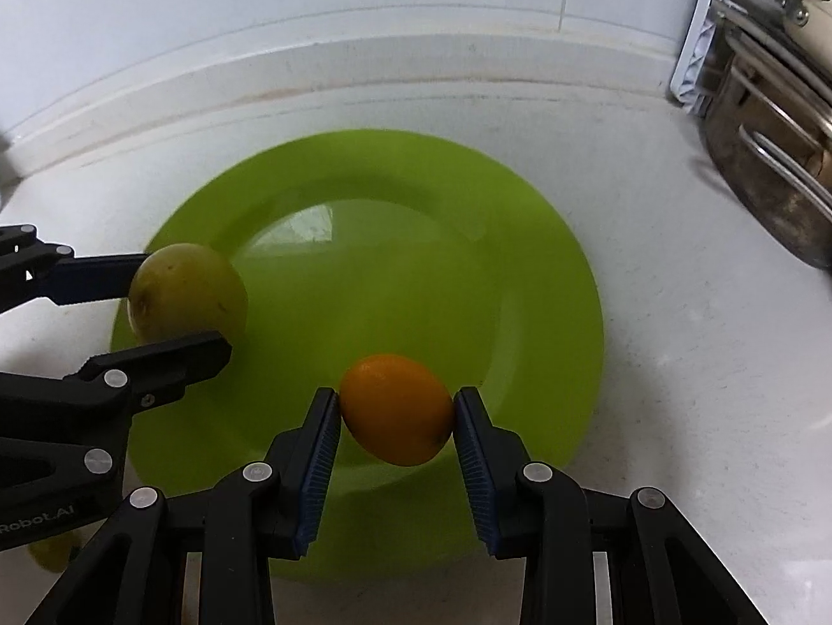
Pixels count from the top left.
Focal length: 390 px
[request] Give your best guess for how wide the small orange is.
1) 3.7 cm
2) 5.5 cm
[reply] 1)
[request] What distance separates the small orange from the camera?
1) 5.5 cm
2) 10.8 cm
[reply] 2)
